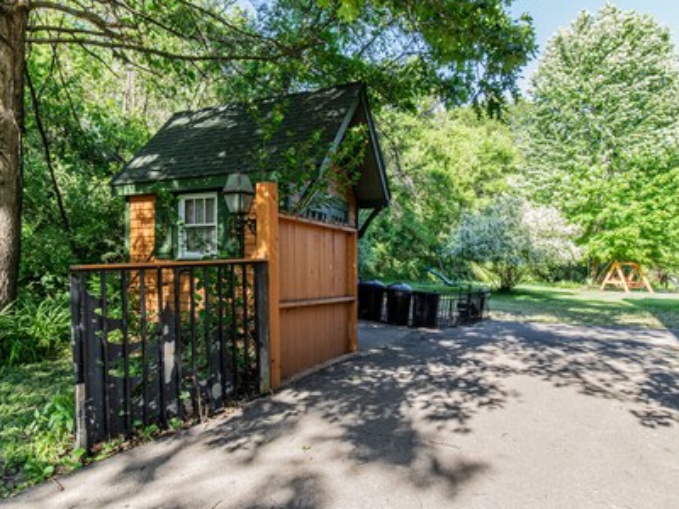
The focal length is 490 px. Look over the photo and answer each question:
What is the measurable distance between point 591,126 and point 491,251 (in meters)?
19.0

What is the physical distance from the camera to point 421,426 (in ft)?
13.7

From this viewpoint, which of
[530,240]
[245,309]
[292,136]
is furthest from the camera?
[530,240]

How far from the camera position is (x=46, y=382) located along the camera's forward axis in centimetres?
496

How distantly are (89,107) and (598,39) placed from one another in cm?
3149

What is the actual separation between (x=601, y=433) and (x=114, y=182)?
8.81 metres

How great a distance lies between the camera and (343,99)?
834cm

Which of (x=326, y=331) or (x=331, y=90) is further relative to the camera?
(x=331, y=90)

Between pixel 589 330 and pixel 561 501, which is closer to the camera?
pixel 561 501

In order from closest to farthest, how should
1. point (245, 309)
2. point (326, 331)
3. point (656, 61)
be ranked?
1. point (245, 309)
2. point (326, 331)
3. point (656, 61)

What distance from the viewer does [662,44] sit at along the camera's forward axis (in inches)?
1251

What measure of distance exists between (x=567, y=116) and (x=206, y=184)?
3059 cm

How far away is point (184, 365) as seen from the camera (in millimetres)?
4043

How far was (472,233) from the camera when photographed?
61.1 ft

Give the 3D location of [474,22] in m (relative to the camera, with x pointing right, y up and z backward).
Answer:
(1.61, 2.84, -6.31)

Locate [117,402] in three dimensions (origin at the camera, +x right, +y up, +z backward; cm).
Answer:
(-162, -108, -343)

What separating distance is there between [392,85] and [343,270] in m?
3.81

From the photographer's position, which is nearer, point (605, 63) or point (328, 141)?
point (328, 141)

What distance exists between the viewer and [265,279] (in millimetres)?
4916

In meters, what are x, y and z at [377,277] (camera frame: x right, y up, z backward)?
(1.38, -0.89, -19.37)

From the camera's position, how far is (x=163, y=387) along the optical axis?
379cm

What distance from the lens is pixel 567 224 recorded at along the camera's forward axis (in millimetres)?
22603

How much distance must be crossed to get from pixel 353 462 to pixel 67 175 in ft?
32.9
